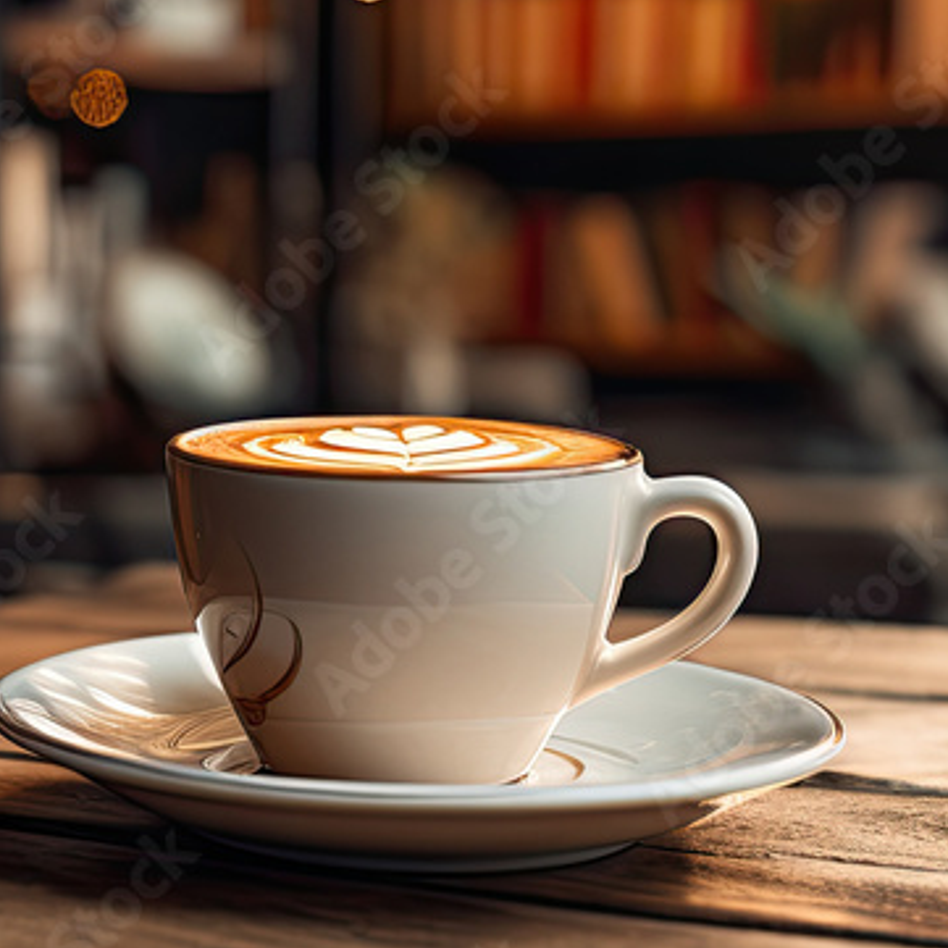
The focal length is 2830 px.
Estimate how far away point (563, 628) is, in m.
0.562
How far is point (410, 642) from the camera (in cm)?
55.6
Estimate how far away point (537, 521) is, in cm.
55.6
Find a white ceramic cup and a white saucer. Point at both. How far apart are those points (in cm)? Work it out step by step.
White ceramic cup: pixel (426, 586), depth ≈ 55.4 cm
White saucer: pixel (392, 823), depth ≈ 53.7 cm
Gap in the image plane ≈ 4.5 cm
Depth gap = 55.4 − 53.7 = 1.7 cm
Total distance = √(gap in the image plane² + depth gap²) = √(4.5² + 1.7²) = 4.8 cm
